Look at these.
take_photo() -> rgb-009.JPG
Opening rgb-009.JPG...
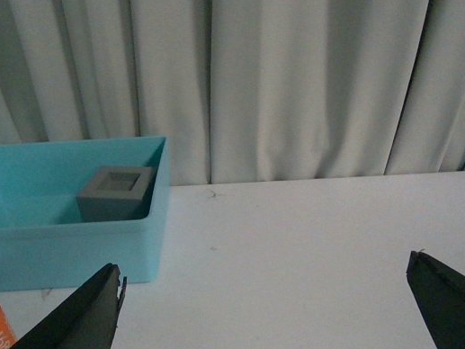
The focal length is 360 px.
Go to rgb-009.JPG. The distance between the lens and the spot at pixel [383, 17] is five hundred eleven millimetres.
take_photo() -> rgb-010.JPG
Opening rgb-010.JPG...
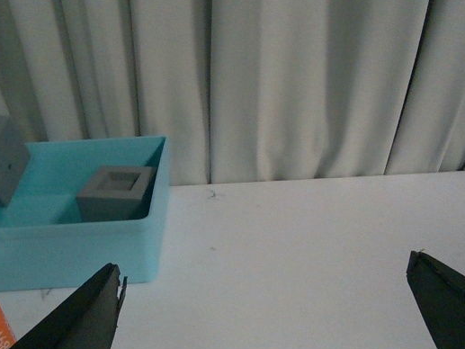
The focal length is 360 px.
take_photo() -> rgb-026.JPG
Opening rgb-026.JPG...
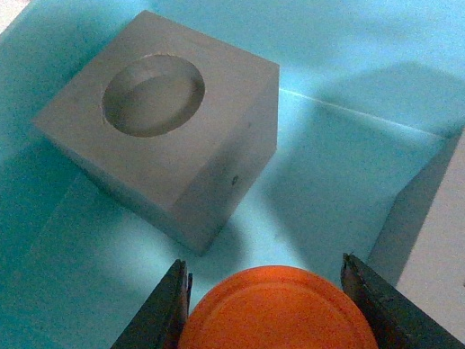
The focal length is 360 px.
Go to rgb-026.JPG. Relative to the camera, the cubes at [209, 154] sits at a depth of one hundred sixty-seven millimetres.
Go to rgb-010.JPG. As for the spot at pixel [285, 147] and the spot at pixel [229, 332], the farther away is the spot at pixel [285, 147].
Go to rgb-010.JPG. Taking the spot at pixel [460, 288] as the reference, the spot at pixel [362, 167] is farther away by five hundred seventy-nine millimetres.
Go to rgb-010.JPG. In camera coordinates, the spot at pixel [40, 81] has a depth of five hundred nineteen millimetres.
